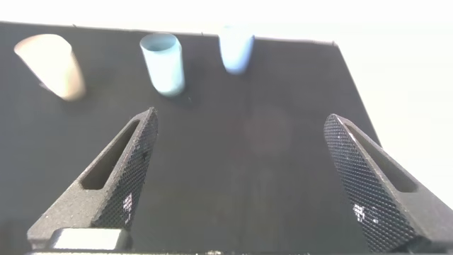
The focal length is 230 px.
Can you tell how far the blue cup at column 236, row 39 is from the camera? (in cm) Estimated at 48.7 cm.
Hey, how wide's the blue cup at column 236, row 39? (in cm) Best guess: 7.1 cm.
